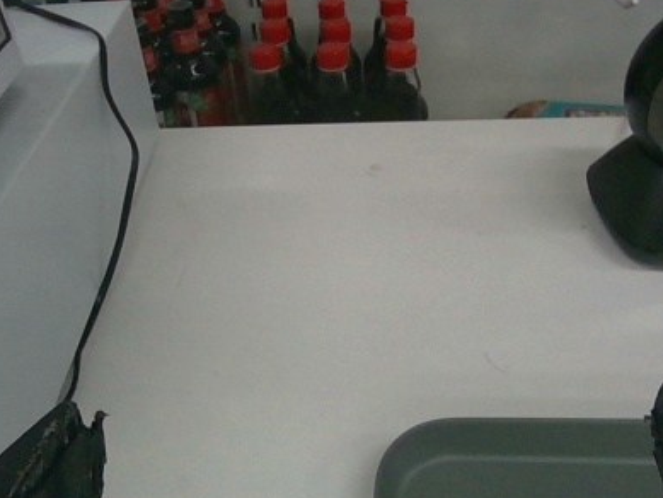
Which is nearer to the camera, would you say: the point at (137, 464) or the point at (404, 96)? Reply in plain English.
Answer: Between the point at (137, 464) and the point at (404, 96), the one that comes first in depth is the point at (137, 464).
From where this photo was taken, how far away is the point at (178, 28)? Reply in plain English.
Answer: The depth at the point at (178, 28) is 82.5 cm.
From this vantage point, how far off is the point at (91, 28)? Reply in plain English.
Answer: Looking through the camera, the point at (91, 28) is about 42.4 cm away.
Tell me how far into the scene the point at (230, 110) sits, measured from the camera. Reply in plain English.
Answer: The depth of the point at (230, 110) is 86.4 cm.
Let me know the depth of the point at (568, 367). Reply in plain English.
Answer: The distance between the lens and the point at (568, 367) is 34.6 cm.
Report the depth value at the point at (362, 196). Reply in plain English.
Answer: In camera coordinates, the point at (362, 196) has a depth of 46.6 cm.
Length of the straight line joining the point at (91, 28) and the point at (568, 367)? Reply in plain English.
Answer: The actual distance between the point at (91, 28) and the point at (568, 367) is close to 34.2 cm.
